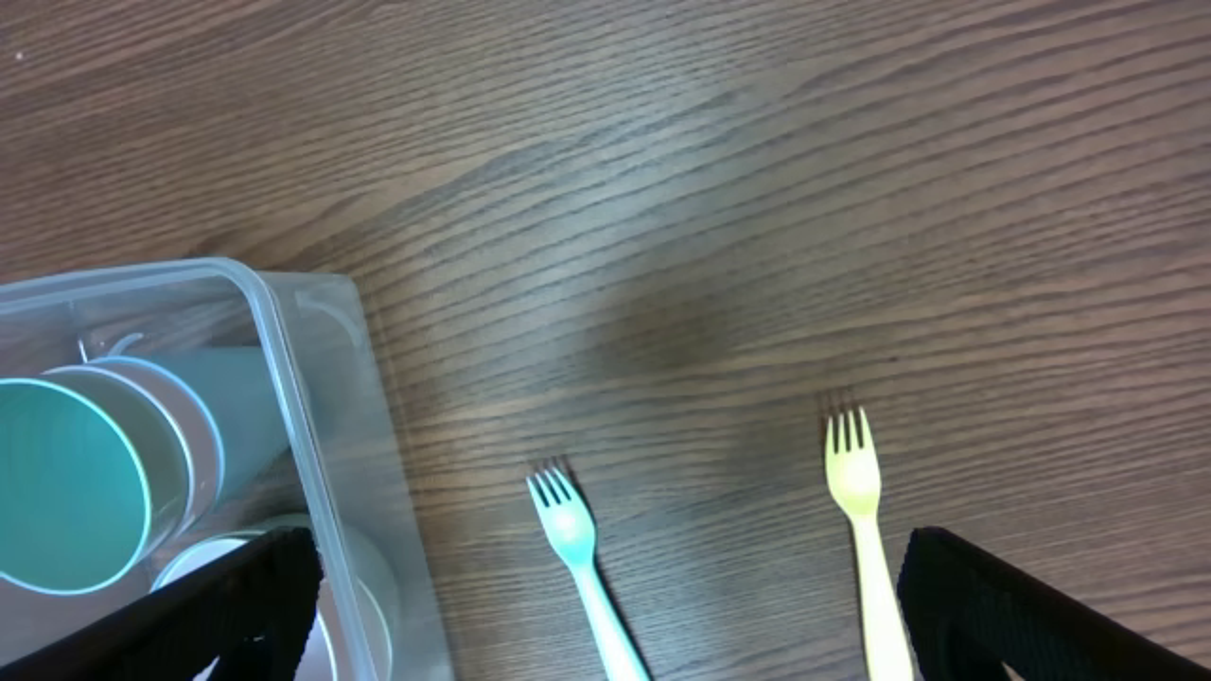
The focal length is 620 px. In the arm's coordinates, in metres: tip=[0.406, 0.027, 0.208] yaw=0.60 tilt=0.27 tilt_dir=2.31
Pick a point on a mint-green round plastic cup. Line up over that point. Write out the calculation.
Mint-green round plastic cup: at (78, 485)
Going straight down, the gripper lands at: (620, 341)
Offset right in the picture ≈ -0.187 m
Offset up in the picture ≈ -0.034 m
Picture right, in the arm's axes = (cos(yaw), sin(yaw)) = (cos(0.60), sin(0.60)) = (0.825, 0.565)
Picture up, in the arm's axes = (-sin(yaw), cos(yaw)) = (-0.565, 0.825)
Move = offset right × picture right + offset up × picture up = -0.187 × (0.825, 0.565) + (-0.034) × (-0.565, 0.825) = (-0.135, -0.134) m
Goal = tip + move = (0.406, 0.027) + (-0.135, -0.134) = (0.271, -0.107) m
Distance to move = √((-0.135)² + (-0.134)²) = 0.190 m
Lined up already (within 0.02 m)? 0.190 ≥ 0.02, so no
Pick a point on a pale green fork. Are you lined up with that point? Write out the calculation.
Pale green fork: at (852, 462)
Going straight down, the gripper lands at: (620, 341)
Offset right in the picture ≈ 0.114 m
Offset up in the picture ≈ -0.058 m
Picture right, in the arm's axes = (cos(yaw), sin(yaw)) = (cos(0.60), sin(0.60)) = (0.825, 0.565)
Picture up, in the arm's axes = (-sin(yaw), cos(yaw)) = (-0.565, 0.825)
Move = offset right × picture right + offset up × picture up = 0.114 × (0.825, 0.565) + (-0.058) × (-0.565, 0.825) = (0.127, 0.017) m
Goal = tip + move = (0.406, 0.027) + (0.127, 0.017) = (0.533, 0.044) m
Distance to move = √(0.127² + 0.017²) = 0.128 m
Lined up (within 0.02 m)? 0.128 ≥ 0.02, so no
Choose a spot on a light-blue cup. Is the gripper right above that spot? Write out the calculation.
Light-blue cup: at (224, 371)
Going straight down, the gripper lands at: (620, 341)
Offset right in the picture ≈ -0.169 m
Offset up in the picture ≈ -0.006 m
Picture right, in the arm's axes = (cos(yaw), sin(yaw)) = (cos(0.60), sin(0.60)) = (0.825, 0.565)
Picture up, in the arm's axes = (-sin(yaw), cos(yaw)) = (-0.565, 0.825)
Move = offset right × picture right + offset up × picture up = -0.169 × (0.825, 0.565) + (-0.006) × (-0.565, 0.825) = (-0.136, -0.100) m
Goal = tip + move = (0.406, 0.027) + (-0.136, -0.100) = (0.270, -0.073) m
Distance to move = √((-0.136)² + (-0.100)²) = 0.169 m
Lined up (within 0.02 m)? 0.169 ≥ 0.02, so no
